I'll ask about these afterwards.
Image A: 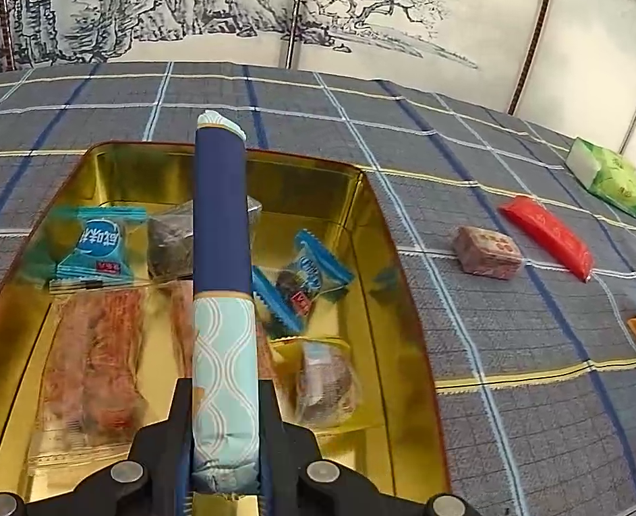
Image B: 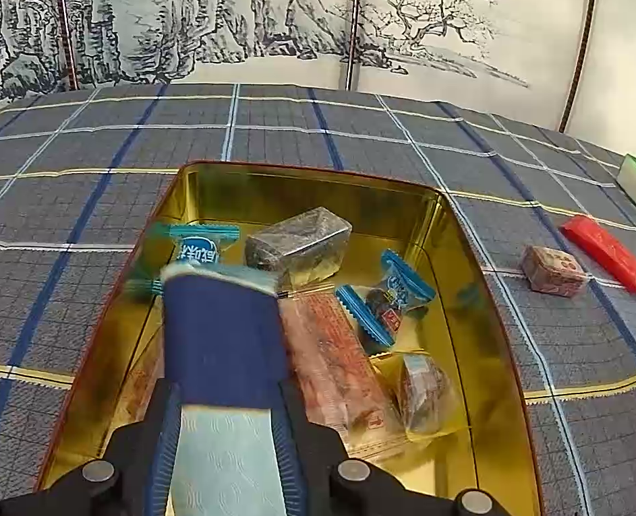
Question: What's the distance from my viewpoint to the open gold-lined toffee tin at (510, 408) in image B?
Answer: 15.7 centimeters

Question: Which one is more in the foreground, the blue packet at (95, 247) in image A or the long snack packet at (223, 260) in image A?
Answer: the long snack packet

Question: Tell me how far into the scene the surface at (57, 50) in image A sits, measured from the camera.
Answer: 53.2 centimeters

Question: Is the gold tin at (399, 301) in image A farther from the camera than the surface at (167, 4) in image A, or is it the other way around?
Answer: the surface at (167, 4) in image A

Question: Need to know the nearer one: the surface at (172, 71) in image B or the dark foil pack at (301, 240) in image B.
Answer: the dark foil pack at (301, 240) in image B

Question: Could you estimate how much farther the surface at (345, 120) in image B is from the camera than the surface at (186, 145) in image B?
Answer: 9.9 centimeters

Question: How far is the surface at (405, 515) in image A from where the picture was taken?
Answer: 6.9 centimeters

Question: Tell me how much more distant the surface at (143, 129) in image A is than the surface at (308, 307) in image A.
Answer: 13.4 centimeters

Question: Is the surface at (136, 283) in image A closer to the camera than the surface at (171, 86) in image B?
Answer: yes

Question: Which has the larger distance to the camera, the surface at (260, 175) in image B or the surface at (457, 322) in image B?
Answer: the surface at (260, 175) in image B

